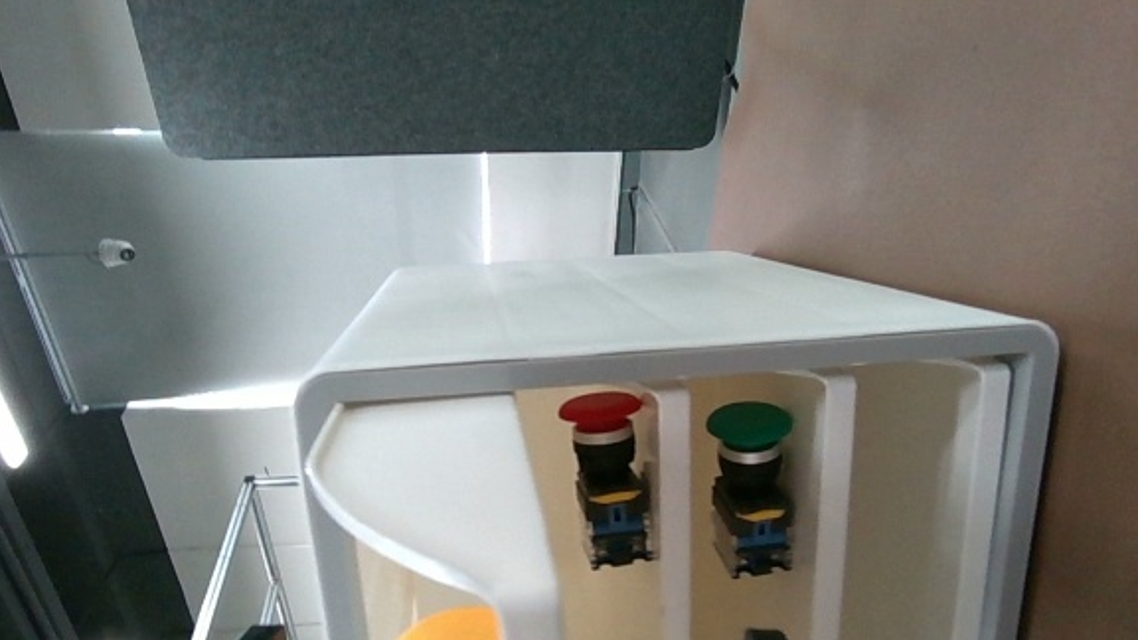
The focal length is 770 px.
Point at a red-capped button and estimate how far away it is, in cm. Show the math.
Position in the image: (599, 411)
Edges: (560, 411), (635, 411)
Size in the image = 635 - 560 = 75 px
Actual size ≈ 3.4 cm
Depth = focal length * actual size / size in the image = 770 * 3.4 / 75 = 34.9 cm
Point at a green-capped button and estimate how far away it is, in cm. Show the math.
Position in the image: (747, 425)
Edges: (708, 426), (791, 426)
Size in the image = 791 - 708 = 83 px
Actual size ≈ 3.7 cm
Depth = focal length * actual size / size in the image = 770 * 3.7 / 83 = 34.3 cm
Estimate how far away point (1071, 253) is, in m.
0.296
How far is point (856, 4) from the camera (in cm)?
45.0
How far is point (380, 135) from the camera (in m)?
2.675
